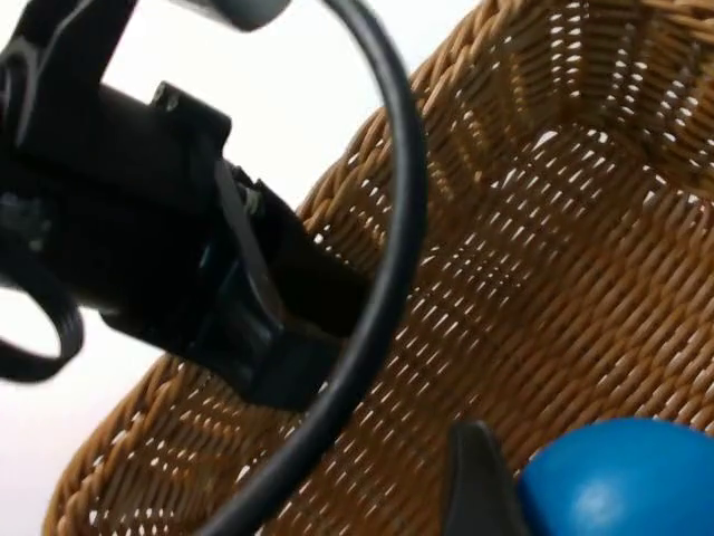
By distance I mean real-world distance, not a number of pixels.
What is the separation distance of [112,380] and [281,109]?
20.7 cm

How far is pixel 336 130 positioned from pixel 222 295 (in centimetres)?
28.1

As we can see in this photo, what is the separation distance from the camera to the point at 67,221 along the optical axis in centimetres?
16.4

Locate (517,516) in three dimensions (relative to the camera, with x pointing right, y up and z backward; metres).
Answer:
(0.020, -0.028, -0.084)

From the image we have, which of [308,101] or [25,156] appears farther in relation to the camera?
[308,101]

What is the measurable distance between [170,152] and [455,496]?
113 mm

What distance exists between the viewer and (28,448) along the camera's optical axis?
41.2 centimetres

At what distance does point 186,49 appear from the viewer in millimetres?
495

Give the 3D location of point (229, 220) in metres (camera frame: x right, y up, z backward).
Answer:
(-0.032, 0.017, -0.173)

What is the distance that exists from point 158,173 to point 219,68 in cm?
34.8

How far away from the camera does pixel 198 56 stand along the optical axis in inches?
19.34

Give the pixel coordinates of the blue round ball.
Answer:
(619, 481)

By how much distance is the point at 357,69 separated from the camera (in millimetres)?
461

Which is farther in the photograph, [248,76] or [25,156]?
[248,76]

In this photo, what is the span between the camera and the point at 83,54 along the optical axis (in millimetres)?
144

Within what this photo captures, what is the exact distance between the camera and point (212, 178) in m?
0.171

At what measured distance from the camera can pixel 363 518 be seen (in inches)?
12.31

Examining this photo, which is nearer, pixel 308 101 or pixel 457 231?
pixel 457 231
